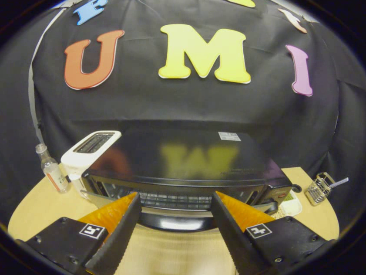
depth of the white toaster @ [87, 155]:
27.7cm.
the black toaster oven @ [182, 170]/the point at [274, 121] closer to camera:
The black toaster oven @ [182, 170].
the point at [100, 112] z-depth:
48.5cm.
est. distance the white toaster @ [87, 155] to the point at [274, 121]:
68.0cm.
